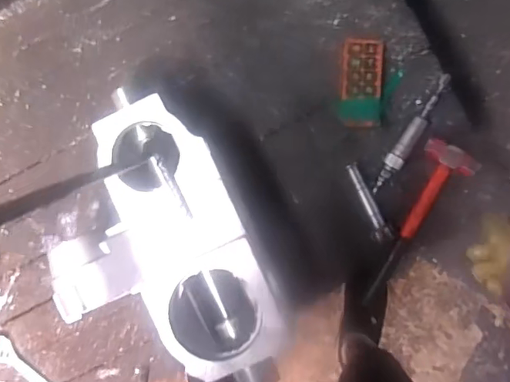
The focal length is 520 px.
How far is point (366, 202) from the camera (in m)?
0.94
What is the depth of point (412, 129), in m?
0.93
